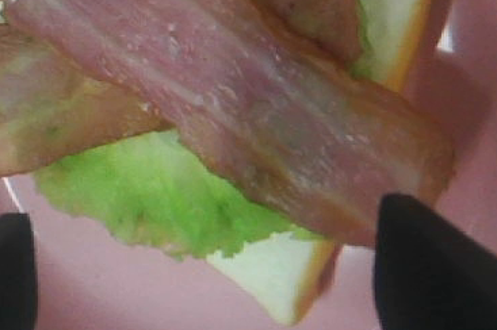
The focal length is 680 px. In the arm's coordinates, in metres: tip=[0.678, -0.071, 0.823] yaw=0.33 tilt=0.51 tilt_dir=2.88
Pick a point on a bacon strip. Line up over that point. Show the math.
Bacon strip: at (314, 141)
Spot straight below the gripper: (270, 192)
Gap right in the image ≈ 0.011 m
Gap up in the image ≈ 0.014 m
Image right, in the arm's axes = (cos(yaw), sin(yaw)) = (cos(0.33), sin(0.33)) = (0.946, 0.324)
Image up, in the arm's axes = (-sin(yaw), cos(yaw)) = (-0.324, 0.946)
Move = gap right × image right + gap up × image up = 0.011 × (0.946, 0.324) + 0.014 × (-0.324, 0.946) = (0.006, 0.017) m
Goal = tip + move = (0.678, -0.071) + (0.006, 0.017) = (0.684, -0.054) m
Distance to move = √(0.006² + 0.017²) = 0.018 m
Lined up before the move (within 0.02 m)? 0.018 < 0.02, so yes
